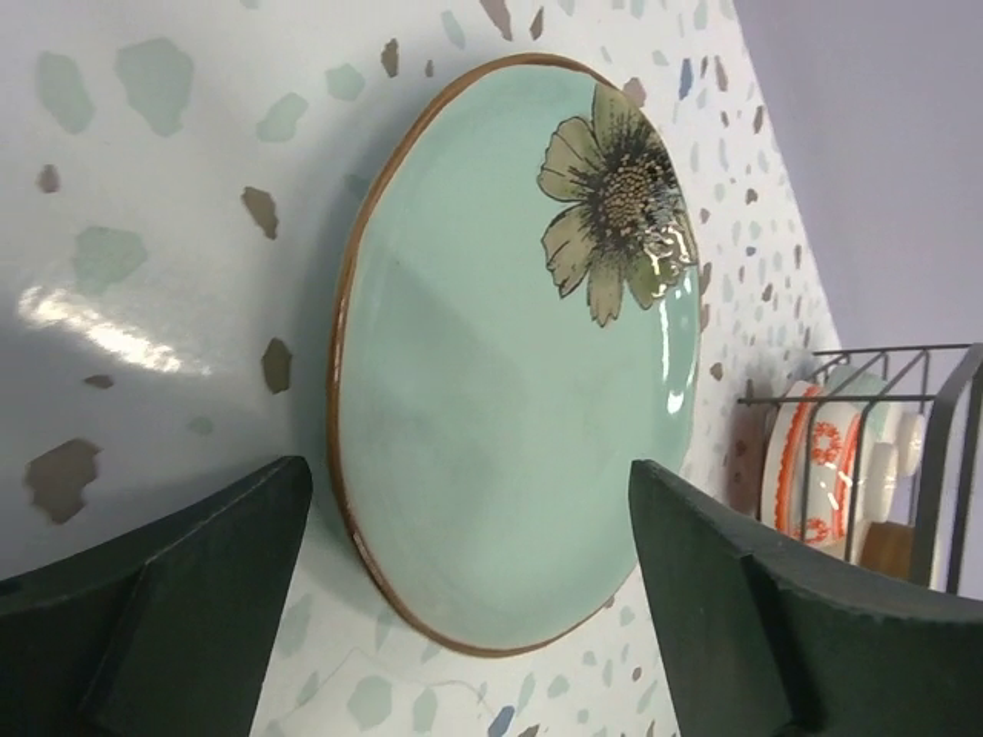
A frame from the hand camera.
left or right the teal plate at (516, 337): Right
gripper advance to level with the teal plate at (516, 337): 74 mm
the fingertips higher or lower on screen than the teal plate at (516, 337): Lower
